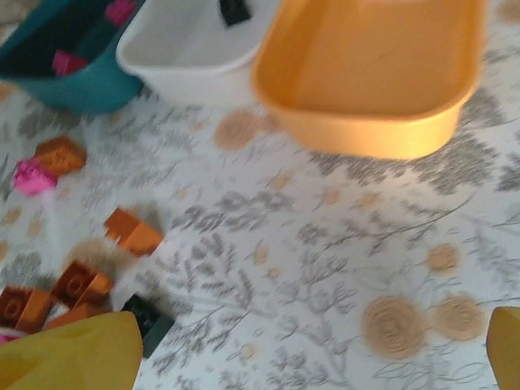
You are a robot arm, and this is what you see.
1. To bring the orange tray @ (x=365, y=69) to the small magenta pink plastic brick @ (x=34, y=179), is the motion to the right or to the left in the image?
left
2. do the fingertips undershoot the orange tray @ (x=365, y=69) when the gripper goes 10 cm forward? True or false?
true
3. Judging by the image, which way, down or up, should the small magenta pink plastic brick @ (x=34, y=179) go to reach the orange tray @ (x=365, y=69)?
up
